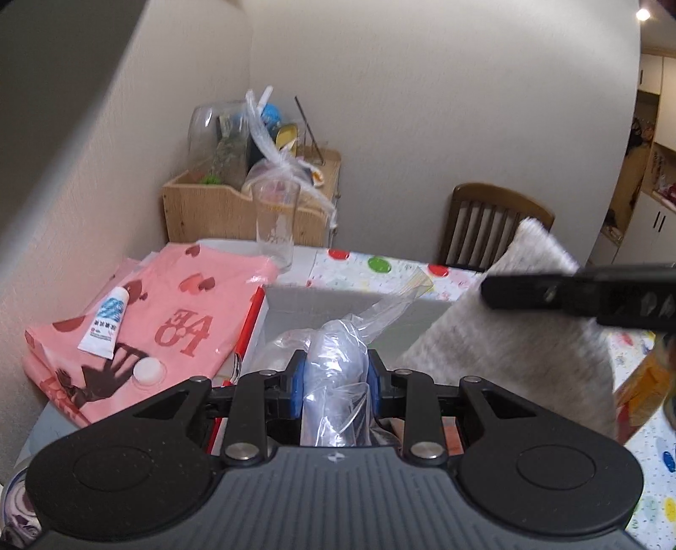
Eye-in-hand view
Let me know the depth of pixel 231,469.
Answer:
5.0 cm
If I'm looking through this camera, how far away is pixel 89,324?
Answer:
32.7 cm
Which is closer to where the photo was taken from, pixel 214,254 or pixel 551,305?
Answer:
Pixel 551,305
